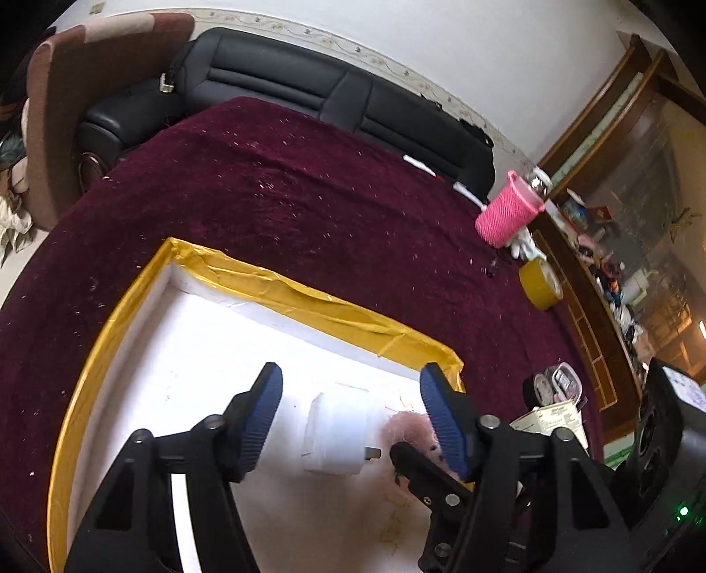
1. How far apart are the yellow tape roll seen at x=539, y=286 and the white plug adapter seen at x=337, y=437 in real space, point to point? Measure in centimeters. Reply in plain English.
They're about 49.4 cm apart.
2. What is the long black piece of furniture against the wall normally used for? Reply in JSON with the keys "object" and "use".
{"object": "sofa", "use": "sitting or lounging"}
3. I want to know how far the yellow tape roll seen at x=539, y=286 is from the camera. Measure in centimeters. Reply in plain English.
The depth is 43.7 cm.
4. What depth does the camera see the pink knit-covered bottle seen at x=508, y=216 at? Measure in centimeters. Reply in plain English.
It's 43.6 cm away.
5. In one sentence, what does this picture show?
A black gripper is held over a shallow white box that has a white plug-like block and a fuzzy pinkish item inside it.
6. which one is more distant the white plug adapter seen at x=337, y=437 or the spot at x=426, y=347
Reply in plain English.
The spot at x=426, y=347 is the more distant one.
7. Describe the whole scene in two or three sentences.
The view is of an indoor room with a table draped in dark maroon cloth, on which an open tray with yellow-taped edges sits below a black two-fingered gripper. A pink-covered bottle, a roll of yellow tape and a few small items lie on the right side of the table. Behind it are a black couch by a pale wall and a cluttered wooden cabinet or shelf.
